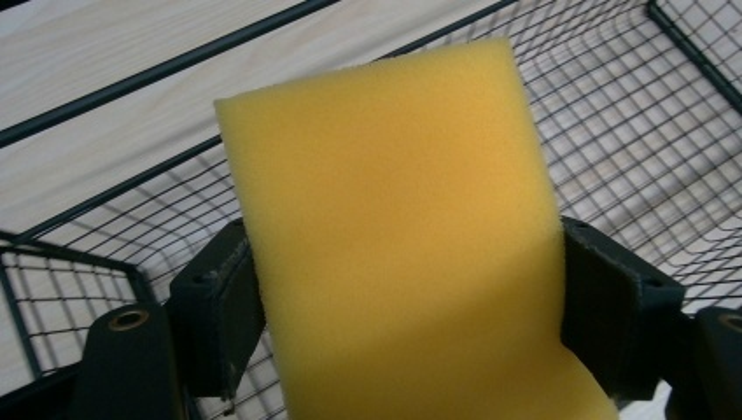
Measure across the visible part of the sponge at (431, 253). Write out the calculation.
Actual size ~ 6.6 cm
Edge pixels: (262, 294), (558, 224)
Apparent size = sqrt((558 - 262)**2 + (294 - 224)**2) = 304 px
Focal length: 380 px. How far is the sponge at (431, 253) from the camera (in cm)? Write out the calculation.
Distance from the camera = focal length * actual size / apparent size = 380 * 6.6 / 304 = 8.2 cm
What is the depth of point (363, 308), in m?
0.08
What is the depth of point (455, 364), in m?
0.08
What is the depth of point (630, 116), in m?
0.23
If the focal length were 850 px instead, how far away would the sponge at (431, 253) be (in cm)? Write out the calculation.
Distance from the camera = focal length * actual size / apparent size = 850 * 6.6 / 304 = 18.5 cm
